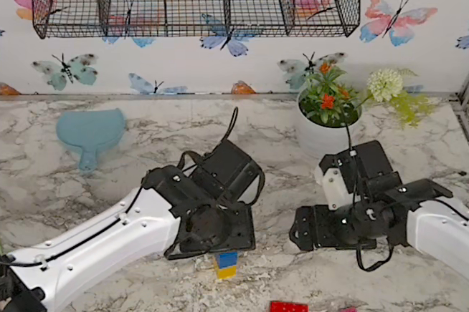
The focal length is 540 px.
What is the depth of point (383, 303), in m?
0.925
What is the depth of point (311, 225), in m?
0.822
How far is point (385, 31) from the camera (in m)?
1.146
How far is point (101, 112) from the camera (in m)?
1.215
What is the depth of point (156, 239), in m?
0.572
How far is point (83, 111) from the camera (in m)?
1.214
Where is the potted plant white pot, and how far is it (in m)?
(328, 109), 1.011 m
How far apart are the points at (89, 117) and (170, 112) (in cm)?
17.9
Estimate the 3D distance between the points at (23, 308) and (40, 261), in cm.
5.2
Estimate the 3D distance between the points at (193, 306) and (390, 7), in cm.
71.1
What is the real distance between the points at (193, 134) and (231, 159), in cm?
51.2
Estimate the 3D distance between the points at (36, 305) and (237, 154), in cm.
30.8
